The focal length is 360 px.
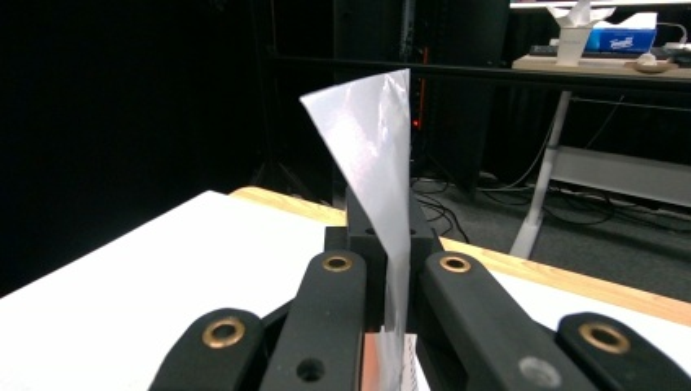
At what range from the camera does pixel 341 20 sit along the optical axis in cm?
123.4

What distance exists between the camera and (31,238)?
86.5cm

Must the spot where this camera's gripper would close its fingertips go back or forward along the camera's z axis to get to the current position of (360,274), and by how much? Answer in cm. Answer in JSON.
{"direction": "back", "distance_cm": 4.1}

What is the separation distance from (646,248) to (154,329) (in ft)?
5.78

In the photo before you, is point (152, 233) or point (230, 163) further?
point (230, 163)

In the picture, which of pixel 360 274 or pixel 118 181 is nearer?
pixel 360 274

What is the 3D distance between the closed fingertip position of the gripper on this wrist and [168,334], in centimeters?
28.7

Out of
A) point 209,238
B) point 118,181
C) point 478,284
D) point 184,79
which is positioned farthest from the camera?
point 184,79

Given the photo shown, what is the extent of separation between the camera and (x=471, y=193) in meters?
1.55

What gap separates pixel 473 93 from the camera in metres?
1.45

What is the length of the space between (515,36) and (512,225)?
824 mm

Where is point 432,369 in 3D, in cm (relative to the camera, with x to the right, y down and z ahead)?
(1.8, 3.5, 7.1)

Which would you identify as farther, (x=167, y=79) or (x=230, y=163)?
(x=230, y=163)

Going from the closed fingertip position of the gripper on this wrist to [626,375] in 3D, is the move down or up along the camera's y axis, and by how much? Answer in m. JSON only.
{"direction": "down", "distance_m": 0.018}

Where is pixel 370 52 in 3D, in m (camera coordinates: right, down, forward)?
(0.105, -0.580, 1.442)

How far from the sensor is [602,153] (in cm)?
132.5

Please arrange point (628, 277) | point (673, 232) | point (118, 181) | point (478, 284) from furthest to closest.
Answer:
1. point (673, 232)
2. point (628, 277)
3. point (118, 181)
4. point (478, 284)

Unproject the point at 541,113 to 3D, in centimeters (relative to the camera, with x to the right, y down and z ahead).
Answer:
(92.3, -38.4, 165.1)

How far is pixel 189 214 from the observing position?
0.50 meters

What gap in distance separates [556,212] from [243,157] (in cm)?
144.7

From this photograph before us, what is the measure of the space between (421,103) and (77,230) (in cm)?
158.3

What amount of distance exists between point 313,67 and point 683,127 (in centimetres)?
138.3

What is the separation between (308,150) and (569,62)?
94.1 cm

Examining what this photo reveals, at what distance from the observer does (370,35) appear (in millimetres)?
1410

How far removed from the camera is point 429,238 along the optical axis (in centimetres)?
8.0

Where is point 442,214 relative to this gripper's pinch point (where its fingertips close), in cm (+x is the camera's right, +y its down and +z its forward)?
(45.8, 8.5, 158.6)

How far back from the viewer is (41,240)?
884 millimetres
